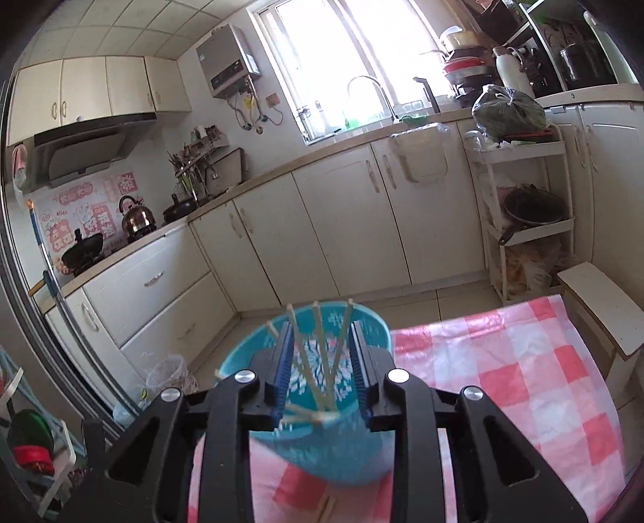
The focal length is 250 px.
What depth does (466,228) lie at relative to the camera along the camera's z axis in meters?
0.939

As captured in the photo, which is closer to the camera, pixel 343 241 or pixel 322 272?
pixel 343 241

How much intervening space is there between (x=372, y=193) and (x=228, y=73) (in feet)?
4.336

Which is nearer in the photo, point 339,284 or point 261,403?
point 261,403

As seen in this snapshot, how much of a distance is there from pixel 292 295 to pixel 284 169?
2.278 feet

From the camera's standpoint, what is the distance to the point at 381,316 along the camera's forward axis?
112.7cm

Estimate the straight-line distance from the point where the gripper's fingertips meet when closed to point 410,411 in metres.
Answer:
0.075

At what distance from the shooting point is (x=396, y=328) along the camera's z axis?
1014mm

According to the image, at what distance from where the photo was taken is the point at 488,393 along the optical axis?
0.211 metres

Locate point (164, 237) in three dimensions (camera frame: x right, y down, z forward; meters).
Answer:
(-0.877, -0.175, 1.166)

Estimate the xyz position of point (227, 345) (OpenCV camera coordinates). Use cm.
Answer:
(-56.8, 45.6, 135.3)

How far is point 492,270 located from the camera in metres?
0.852

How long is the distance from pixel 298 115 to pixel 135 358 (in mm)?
1723

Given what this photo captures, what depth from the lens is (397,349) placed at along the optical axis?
1.125ft

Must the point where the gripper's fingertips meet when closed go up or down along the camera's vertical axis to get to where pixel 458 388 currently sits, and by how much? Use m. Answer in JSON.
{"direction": "down", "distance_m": 0.107}

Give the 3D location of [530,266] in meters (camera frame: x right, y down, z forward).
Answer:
(0.751, -0.008, 0.658)

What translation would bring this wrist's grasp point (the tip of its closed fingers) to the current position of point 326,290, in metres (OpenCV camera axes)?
(0.020, 0.076, 1.185)

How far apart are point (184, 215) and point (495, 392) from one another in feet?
5.686

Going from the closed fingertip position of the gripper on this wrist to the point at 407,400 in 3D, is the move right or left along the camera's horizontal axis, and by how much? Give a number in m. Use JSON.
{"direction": "right", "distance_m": 0.024}

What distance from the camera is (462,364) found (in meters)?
0.267

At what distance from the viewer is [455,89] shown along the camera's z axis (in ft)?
3.273

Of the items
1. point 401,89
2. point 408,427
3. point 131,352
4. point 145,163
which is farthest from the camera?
point 145,163

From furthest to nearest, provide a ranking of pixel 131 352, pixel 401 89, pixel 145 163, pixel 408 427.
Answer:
pixel 145 163 → pixel 401 89 → pixel 131 352 → pixel 408 427

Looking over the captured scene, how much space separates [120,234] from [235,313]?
104.6 cm

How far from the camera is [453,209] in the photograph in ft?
3.027

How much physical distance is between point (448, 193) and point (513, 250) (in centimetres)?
35.8

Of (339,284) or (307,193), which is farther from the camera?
(339,284)
